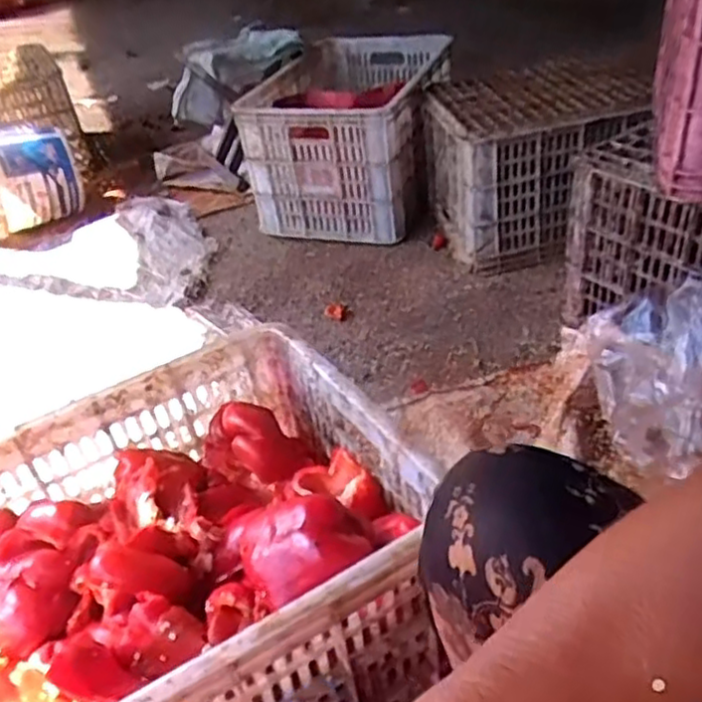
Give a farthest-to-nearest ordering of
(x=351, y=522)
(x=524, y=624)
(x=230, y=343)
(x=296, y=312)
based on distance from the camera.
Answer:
1. (x=296, y=312)
2. (x=230, y=343)
3. (x=351, y=522)
4. (x=524, y=624)

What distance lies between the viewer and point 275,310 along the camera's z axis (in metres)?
1.375

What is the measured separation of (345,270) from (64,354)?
23.07 inches

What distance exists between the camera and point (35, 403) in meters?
1.250

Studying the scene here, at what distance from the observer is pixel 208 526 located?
25.98 inches

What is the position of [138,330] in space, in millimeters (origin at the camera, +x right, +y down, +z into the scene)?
(-423, -41, 1395)

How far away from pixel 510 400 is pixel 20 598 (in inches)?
28.03

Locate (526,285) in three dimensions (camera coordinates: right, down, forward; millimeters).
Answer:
(332, -123, 1326)

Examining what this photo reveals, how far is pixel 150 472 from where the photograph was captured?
2.261 ft

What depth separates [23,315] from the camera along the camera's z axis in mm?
1515

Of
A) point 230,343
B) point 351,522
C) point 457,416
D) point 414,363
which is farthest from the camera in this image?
point 414,363

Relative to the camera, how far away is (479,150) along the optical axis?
1.239 metres

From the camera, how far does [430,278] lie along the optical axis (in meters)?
1.391

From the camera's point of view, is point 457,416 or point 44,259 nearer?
point 457,416

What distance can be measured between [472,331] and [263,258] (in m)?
0.558

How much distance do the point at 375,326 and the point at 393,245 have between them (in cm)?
32.1

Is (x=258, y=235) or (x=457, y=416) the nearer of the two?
(x=457, y=416)

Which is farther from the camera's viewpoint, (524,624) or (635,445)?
(635,445)

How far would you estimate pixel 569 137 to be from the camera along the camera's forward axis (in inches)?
49.49

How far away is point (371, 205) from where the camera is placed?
1.501m

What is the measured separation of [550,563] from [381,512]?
402 mm

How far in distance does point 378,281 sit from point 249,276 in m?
0.286

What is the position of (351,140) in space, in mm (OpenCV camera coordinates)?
(1, -424, 1411)
